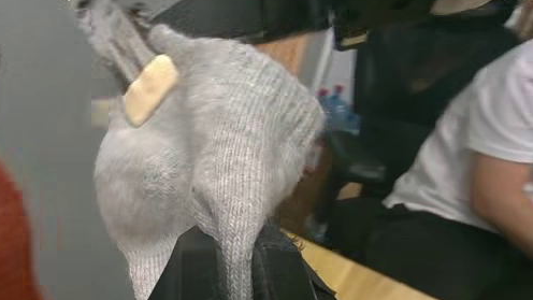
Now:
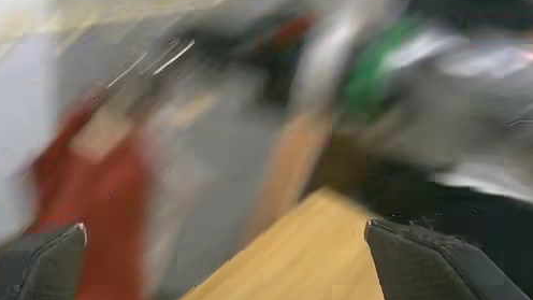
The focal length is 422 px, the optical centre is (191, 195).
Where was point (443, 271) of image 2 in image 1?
on the gripper
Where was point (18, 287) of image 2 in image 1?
on the gripper
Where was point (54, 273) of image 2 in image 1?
on the gripper
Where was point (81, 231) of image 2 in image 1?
on the gripper
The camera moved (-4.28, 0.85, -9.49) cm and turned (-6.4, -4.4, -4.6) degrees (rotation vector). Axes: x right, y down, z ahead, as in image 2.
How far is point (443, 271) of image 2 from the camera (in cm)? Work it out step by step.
Same point in image 1: it moves with the camera, so can't triangulate
Estimated depth ~ 7.4 cm
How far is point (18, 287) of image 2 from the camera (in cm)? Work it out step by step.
Same point in image 1: it moves with the camera, so can't triangulate
Estimated depth ~ 6.9 cm
